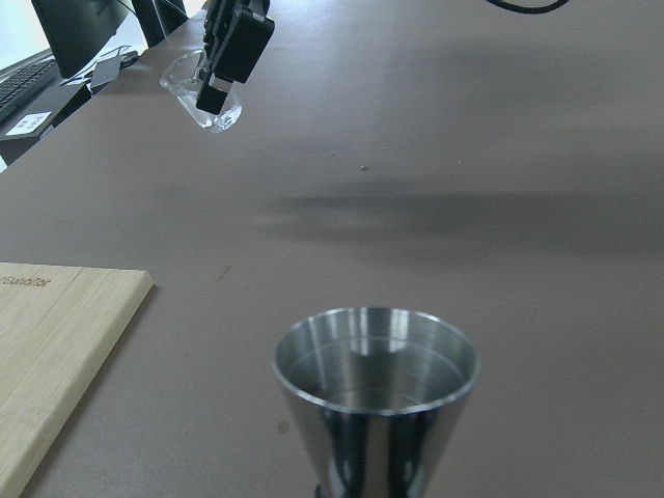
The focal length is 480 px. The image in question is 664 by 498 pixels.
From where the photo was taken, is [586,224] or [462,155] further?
[462,155]

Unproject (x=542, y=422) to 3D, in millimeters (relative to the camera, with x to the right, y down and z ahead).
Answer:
(129, 105, 297)

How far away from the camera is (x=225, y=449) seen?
30.6 cm

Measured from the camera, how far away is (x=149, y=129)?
26.79 inches

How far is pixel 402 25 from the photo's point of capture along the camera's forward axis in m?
0.909

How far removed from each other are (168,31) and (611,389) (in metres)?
1.106

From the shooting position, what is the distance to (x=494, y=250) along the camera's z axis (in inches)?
16.43

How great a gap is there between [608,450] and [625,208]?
0.249m

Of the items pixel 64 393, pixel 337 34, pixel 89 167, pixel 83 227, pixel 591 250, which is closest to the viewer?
pixel 64 393

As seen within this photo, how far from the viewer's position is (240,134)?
637mm

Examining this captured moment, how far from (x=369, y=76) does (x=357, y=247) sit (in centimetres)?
40.1

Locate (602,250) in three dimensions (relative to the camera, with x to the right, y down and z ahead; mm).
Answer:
(225, -1, 403)

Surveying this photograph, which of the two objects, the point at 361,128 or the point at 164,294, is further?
the point at 361,128

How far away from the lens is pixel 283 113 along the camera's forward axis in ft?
2.207

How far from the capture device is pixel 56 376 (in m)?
0.343

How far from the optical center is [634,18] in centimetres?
80.6

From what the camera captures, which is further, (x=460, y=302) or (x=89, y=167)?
(x=89, y=167)

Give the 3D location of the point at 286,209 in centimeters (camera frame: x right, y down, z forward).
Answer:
(-4.7, -4.4, 49.7)

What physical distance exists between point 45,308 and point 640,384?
44.6 centimetres

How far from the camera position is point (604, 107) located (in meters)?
0.587

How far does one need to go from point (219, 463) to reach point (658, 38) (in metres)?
0.847

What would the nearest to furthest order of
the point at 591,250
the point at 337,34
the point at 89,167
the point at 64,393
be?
the point at 64,393
the point at 591,250
the point at 89,167
the point at 337,34

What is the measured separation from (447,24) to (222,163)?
553 mm
